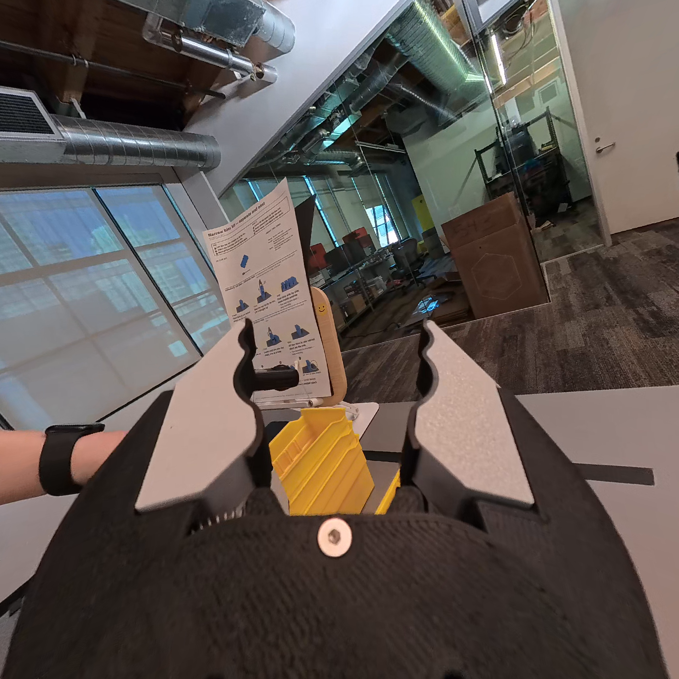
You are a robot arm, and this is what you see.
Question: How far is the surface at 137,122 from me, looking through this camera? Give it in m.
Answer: About 2.93 metres

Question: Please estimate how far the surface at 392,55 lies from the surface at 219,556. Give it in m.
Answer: About 4.83 metres

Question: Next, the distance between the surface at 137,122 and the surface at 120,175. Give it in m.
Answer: About 0.57 metres

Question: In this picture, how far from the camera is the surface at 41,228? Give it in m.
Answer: About 2.54 metres

